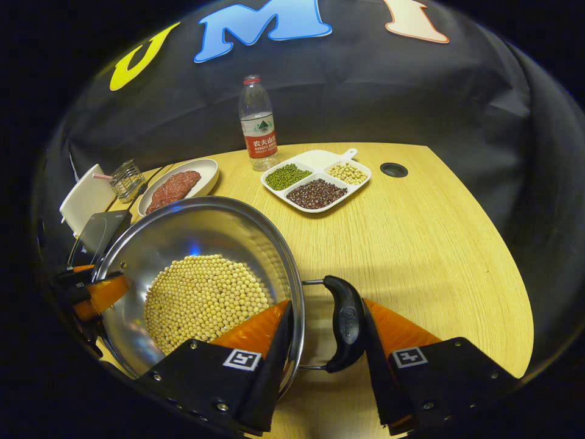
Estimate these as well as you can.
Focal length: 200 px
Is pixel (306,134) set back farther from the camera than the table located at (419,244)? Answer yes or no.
Yes.
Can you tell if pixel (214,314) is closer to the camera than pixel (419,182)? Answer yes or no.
Yes.
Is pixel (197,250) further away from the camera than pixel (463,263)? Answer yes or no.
Yes.
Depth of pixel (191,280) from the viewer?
Around 212 mm.
